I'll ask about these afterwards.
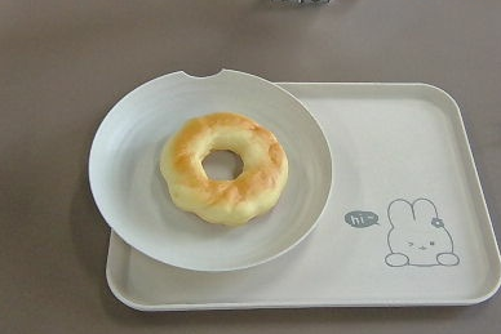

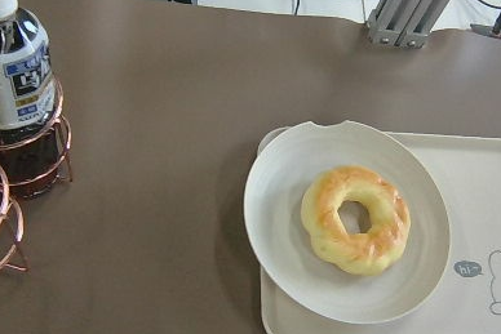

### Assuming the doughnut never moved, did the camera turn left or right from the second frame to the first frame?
right

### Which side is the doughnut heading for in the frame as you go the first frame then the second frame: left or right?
right

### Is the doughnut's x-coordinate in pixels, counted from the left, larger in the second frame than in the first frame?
yes

